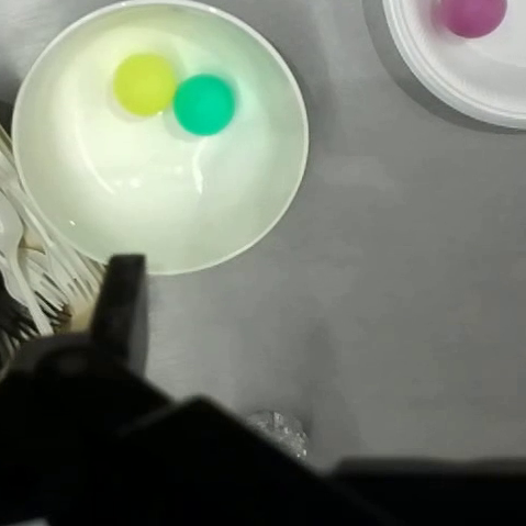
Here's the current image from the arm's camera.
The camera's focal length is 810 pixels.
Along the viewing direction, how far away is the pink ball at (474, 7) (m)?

0.489m

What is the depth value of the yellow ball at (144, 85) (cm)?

50.3cm

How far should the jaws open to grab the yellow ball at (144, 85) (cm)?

4.1cm

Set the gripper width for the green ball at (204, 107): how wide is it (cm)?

4.0cm

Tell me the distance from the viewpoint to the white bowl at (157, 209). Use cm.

54.8cm

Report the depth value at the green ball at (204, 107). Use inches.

19.9in

